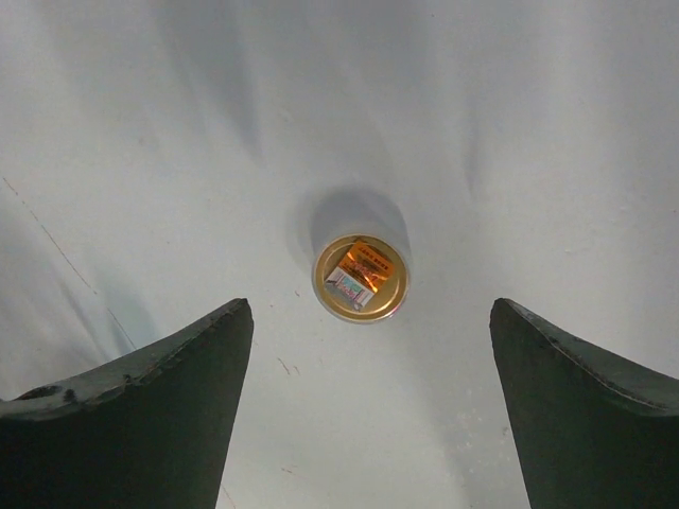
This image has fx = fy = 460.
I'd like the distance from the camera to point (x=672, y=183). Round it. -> Depth: 16 cm.
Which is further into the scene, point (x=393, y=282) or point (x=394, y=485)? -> Point (x=394, y=485).
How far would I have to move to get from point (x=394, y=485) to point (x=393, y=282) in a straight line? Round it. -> Around 12 cm, point to point.
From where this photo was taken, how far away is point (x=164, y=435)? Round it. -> Depth: 9 cm.
